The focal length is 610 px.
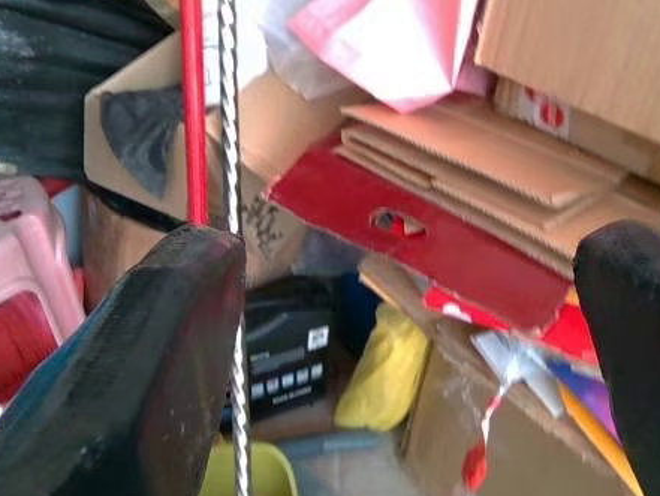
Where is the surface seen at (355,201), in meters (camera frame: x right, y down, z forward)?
(0.024, -0.043, 0.559)

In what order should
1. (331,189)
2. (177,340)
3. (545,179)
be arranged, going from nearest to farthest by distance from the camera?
(177,340) → (545,179) → (331,189)

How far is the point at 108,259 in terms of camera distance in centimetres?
95.1

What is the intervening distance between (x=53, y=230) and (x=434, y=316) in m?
0.541

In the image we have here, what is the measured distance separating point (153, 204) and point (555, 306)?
0.540m

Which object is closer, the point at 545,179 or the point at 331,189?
the point at 545,179

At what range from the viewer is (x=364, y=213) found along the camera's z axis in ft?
1.794

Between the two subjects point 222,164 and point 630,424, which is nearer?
point 630,424

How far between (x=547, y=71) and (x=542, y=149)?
0.238ft

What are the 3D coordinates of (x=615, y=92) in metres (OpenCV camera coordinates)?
(0.223, -0.121, 0.454)

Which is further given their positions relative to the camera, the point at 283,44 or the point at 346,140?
the point at 283,44

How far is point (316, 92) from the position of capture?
2.423 ft

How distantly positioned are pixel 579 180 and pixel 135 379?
0.485m

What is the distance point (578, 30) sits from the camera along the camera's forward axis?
0.467m

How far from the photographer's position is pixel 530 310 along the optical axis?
0.429m

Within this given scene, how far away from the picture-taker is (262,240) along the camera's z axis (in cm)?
88.2

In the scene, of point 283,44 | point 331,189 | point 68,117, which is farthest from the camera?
point 68,117

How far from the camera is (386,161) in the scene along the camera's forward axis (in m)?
0.562

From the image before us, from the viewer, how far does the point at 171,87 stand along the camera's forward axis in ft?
2.974

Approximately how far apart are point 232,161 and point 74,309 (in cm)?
33.5

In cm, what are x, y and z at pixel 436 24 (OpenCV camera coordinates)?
(10.2, -21.4, 56.7)

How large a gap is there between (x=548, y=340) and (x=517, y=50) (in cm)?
25.7

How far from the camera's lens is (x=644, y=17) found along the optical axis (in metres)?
0.424
